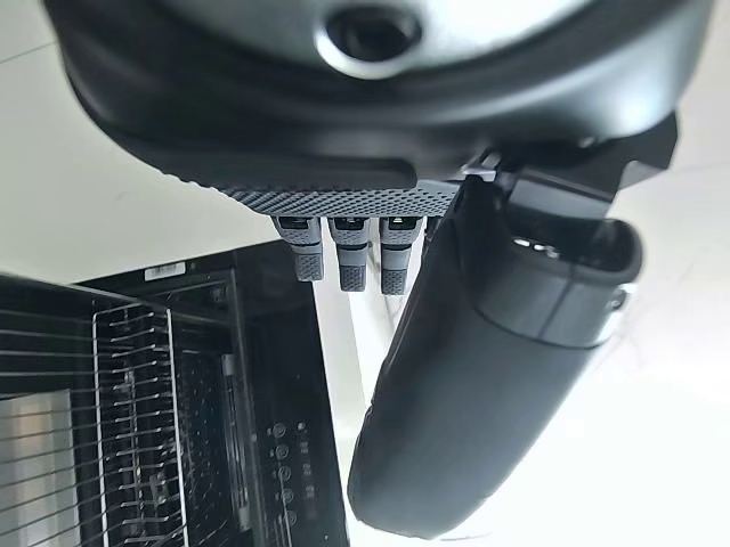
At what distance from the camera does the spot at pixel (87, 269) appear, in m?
About 0.452 meters.
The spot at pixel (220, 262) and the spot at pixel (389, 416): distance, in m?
About 0.410 meters.
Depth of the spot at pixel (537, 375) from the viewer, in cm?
About 5.6 centimeters.
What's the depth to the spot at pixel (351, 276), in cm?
About 16.8 centimeters.
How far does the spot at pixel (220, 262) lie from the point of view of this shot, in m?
About 0.425 meters.
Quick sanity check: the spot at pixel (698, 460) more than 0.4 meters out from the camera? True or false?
True.
